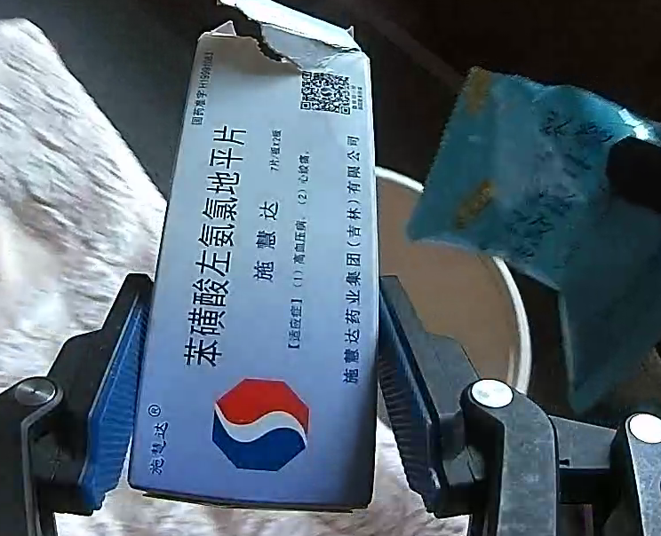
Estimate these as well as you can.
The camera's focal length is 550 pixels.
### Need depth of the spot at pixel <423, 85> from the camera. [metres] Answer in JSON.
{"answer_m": 1.226}

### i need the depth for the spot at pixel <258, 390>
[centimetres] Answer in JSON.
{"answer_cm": 9.2}

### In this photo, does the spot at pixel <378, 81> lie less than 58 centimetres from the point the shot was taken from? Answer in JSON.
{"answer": false}

